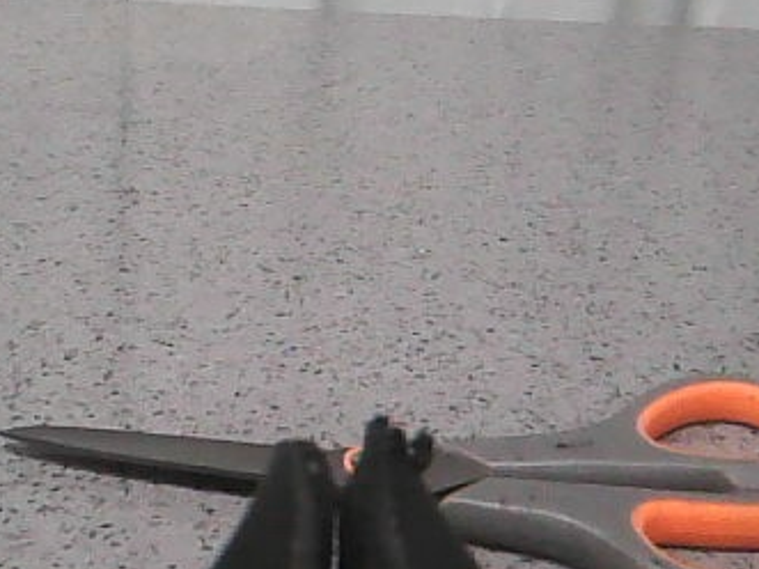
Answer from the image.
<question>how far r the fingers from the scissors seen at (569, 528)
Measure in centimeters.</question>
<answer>about 12.8 cm</answer>
